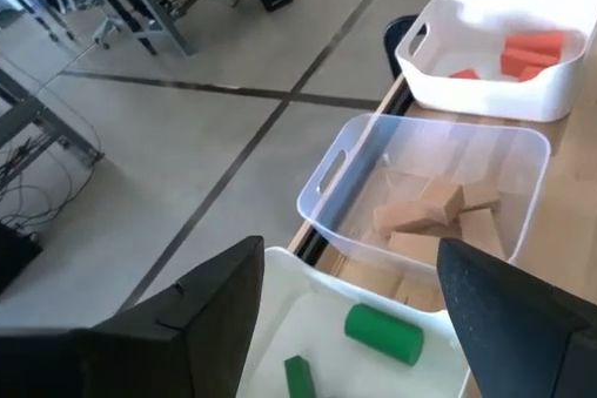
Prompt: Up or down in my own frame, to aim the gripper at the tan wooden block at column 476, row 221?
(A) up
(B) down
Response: (B)

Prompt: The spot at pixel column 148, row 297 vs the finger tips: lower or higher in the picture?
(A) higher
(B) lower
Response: (B)

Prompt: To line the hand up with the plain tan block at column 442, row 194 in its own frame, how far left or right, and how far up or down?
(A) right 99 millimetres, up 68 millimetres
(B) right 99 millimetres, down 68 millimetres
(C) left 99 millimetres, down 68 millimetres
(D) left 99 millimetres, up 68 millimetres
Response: (B)

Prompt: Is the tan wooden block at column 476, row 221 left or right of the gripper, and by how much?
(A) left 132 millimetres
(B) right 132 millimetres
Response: (B)

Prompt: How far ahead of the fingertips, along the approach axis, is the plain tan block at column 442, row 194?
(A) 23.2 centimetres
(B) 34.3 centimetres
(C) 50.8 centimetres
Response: (A)

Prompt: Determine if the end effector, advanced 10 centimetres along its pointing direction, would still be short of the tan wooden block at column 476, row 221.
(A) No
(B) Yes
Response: (B)

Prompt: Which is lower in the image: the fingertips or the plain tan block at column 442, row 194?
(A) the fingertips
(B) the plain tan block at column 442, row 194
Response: (A)

